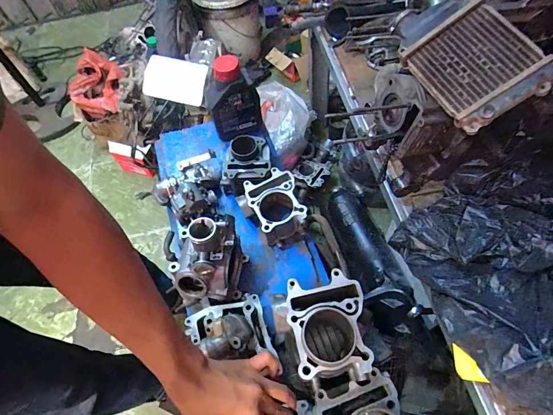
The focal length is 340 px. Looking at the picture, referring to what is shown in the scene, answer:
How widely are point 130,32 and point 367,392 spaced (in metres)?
1.675

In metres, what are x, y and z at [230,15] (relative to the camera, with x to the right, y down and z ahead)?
(-0.194, -0.815, 1.438)

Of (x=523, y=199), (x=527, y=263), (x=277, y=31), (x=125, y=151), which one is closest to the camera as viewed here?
(x=527, y=263)

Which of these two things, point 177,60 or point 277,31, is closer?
point 177,60

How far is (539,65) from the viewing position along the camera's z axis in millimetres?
450

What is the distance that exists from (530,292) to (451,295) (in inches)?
4.08

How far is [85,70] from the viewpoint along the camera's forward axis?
1.360 meters

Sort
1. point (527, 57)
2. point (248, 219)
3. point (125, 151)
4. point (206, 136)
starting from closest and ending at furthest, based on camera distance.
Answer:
point (527, 57), point (248, 219), point (206, 136), point (125, 151)

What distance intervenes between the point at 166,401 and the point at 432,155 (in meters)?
0.902

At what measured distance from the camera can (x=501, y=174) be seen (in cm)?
56.4

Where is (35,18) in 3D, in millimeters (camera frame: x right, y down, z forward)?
(-1420, -1114, 1999)

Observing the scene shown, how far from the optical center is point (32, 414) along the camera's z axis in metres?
0.562

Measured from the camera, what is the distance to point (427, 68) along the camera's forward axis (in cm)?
52.1

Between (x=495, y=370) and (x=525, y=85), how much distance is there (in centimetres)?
37.6

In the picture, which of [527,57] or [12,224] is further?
[527,57]

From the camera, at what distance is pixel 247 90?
72.2 centimetres

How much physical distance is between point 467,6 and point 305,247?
47.4 cm

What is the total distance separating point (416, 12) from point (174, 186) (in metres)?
0.539

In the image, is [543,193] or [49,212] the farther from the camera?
[543,193]

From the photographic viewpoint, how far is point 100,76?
135.6 centimetres

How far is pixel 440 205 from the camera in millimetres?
622

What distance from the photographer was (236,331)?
0.484 m

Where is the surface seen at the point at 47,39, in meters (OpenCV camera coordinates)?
(-1.338, -0.985, 1.983)
